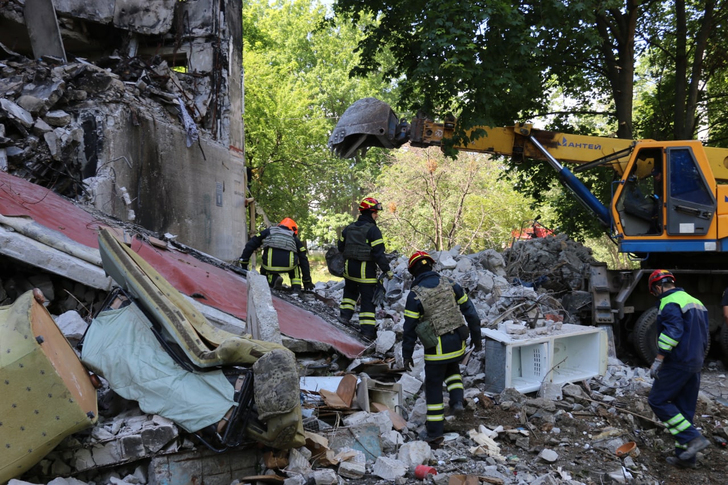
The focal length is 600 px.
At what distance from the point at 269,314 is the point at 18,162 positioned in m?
4.74

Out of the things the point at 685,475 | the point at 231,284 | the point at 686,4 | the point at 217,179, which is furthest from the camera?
the point at 686,4

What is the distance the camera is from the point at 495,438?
4.97 meters

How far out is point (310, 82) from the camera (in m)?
27.5

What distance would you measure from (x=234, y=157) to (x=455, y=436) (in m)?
7.91

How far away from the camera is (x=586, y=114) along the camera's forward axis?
41.7 ft

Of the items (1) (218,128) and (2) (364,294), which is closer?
(2) (364,294)

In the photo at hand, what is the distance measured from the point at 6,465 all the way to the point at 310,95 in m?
25.6

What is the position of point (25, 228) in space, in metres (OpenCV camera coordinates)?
(-2.73, -0.11, 4.83)

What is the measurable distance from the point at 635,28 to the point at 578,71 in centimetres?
126

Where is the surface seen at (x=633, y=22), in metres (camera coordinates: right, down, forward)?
(5.12, -4.18, 11.38)

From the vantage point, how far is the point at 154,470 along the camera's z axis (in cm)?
338

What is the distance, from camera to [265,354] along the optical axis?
11.4ft

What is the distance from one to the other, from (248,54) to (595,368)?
15.8m

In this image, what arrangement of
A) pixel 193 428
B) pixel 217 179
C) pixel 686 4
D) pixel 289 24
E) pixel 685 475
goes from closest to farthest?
pixel 193 428, pixel 685 475, pixel 217 179, pixel 686 4, pixel 289 24

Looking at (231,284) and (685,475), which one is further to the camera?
(231,284)

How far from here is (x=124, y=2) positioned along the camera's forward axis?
1112cm

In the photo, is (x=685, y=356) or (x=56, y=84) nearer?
(x=685, y=356)

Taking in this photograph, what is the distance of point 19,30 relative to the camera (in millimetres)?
11078

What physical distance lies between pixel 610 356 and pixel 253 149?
14222 millimetres

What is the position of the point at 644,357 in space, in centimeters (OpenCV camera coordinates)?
(363, 149, 775)

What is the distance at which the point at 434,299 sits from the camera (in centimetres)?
520

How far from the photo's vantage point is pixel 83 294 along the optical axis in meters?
4.99
